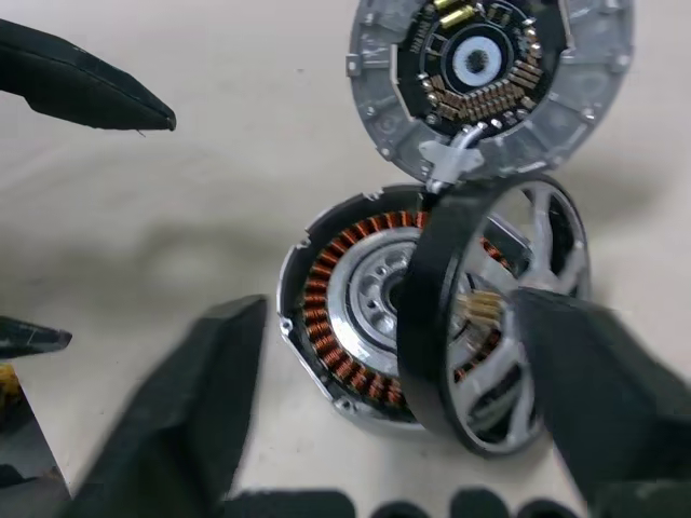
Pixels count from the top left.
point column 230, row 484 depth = 75 mm
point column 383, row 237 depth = 162 mm
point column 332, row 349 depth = 151 mm
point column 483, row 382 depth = 125 mm
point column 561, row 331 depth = 82 mm
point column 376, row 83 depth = 145 mm
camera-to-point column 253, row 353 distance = 93 mm
